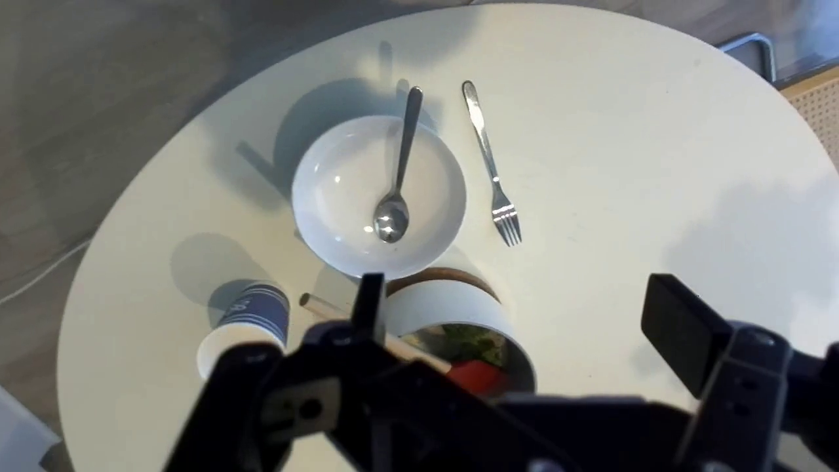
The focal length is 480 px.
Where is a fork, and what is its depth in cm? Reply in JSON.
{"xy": [489, 157], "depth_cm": 53.3}
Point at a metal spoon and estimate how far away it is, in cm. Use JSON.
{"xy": [403, 154], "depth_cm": 47.3}
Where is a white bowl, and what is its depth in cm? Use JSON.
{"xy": [341, 191], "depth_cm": 51.6}
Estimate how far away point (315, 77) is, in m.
0.482
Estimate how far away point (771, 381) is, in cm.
9.2
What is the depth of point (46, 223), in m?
1.251
